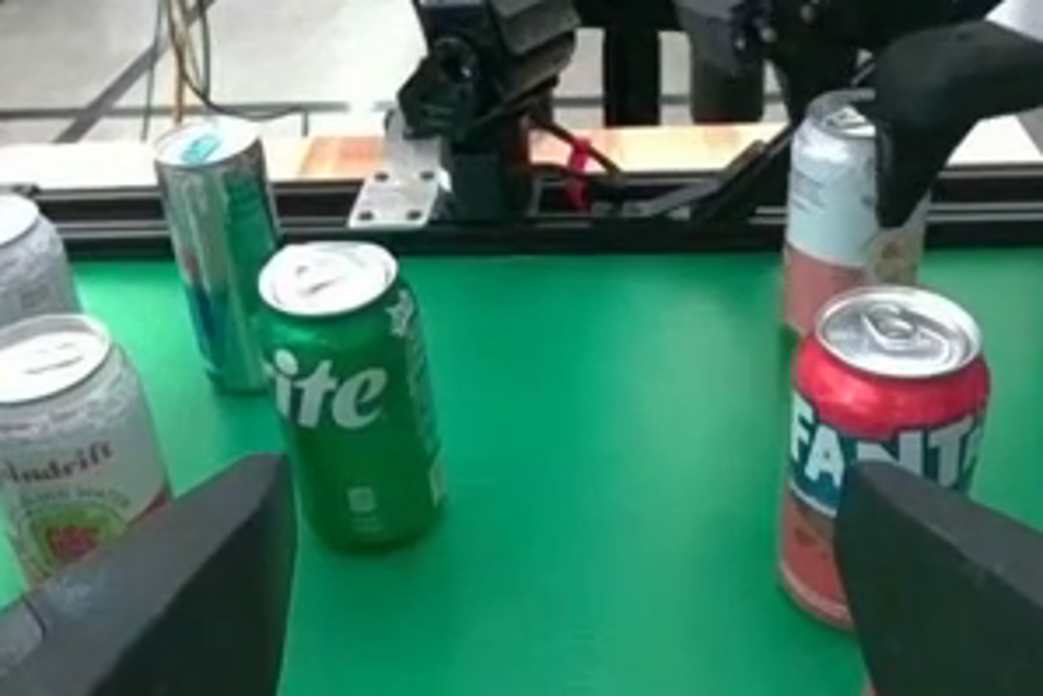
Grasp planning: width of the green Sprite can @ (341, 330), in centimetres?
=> 6.1 centimetres.
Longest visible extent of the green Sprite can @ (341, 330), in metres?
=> 0.130 metres.
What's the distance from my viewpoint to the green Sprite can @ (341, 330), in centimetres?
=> 43.0 centimetres.
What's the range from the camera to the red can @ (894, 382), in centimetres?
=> 37.2 centimetres.
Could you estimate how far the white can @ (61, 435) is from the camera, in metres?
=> 0.405 metres.
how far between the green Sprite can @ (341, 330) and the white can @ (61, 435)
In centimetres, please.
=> 10.7 centimetres.
